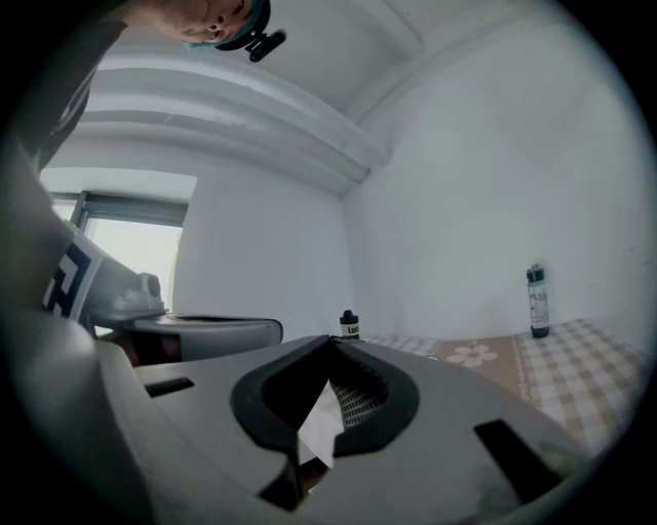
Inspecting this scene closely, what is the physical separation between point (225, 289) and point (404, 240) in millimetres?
960

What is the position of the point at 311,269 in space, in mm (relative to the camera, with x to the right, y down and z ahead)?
(-106, 59, 940)

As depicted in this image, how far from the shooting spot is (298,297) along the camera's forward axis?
0.833 meters

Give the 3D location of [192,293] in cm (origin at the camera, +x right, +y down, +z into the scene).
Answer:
(-56.8, 14.3, 51.2)

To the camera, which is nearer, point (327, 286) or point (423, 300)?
point (423, 300)

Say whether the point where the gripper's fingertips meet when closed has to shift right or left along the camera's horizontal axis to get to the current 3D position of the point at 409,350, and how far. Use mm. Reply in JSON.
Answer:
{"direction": "right", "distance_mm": 366}

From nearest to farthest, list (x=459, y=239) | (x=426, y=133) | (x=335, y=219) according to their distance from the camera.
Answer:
(x=459, y=239) < (x=426, y=133) < (x=335, y=219)

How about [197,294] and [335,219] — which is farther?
[335,219]

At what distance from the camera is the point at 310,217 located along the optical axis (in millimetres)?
1042

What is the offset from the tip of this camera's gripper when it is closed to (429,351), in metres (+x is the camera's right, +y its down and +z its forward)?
(0.432, 0.334, 0.420)

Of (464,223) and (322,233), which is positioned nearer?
(464,223)

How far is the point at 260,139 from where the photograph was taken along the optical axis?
2.296 feet

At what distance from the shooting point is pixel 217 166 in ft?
2.261

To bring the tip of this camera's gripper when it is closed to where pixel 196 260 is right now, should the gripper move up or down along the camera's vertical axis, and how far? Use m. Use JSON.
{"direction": "up", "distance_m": 0.047}

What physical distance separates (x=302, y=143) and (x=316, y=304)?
0.960 meters

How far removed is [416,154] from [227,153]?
115.2 centimetres

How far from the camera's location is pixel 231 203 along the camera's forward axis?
0.714 meters

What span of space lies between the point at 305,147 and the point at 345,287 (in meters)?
0.952

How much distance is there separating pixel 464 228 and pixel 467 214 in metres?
0.067

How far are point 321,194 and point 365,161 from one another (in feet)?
1.400

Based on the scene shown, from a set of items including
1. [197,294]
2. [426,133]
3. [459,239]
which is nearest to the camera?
[197,294]

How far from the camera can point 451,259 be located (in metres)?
0.624

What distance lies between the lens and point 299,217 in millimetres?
979

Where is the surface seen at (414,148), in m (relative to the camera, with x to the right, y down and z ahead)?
(0.543, -0.710, 0.782)

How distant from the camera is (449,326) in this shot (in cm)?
59.1

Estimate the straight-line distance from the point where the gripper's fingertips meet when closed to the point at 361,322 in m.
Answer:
1.021

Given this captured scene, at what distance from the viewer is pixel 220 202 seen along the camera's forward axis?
2.210 ft
